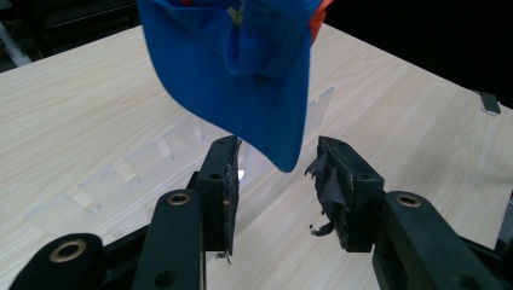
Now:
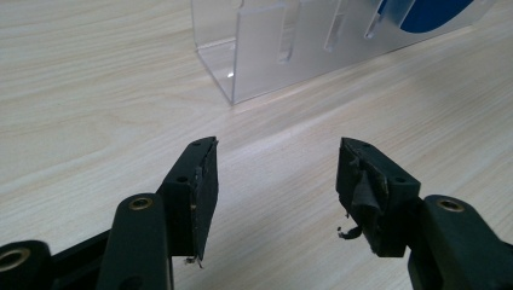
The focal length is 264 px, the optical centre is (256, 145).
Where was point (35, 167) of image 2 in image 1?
out of view
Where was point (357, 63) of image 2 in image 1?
hidden
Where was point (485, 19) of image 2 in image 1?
[329, 116]
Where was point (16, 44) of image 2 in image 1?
out of view
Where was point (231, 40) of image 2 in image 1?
[103, 224]
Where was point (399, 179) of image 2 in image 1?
on the gripper
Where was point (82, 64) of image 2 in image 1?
out of view
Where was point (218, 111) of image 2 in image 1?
out of view
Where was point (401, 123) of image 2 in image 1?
[254, 267]
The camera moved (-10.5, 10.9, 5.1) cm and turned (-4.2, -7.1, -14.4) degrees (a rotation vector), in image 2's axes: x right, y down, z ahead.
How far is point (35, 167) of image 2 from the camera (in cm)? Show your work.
Match in image 1: out of view, so can't triangulate
Depth ≈ 14.3 cm
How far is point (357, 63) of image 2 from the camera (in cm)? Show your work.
Match in image 1: hidden, so can't triangulate
Depth ≈ 22.5 cm
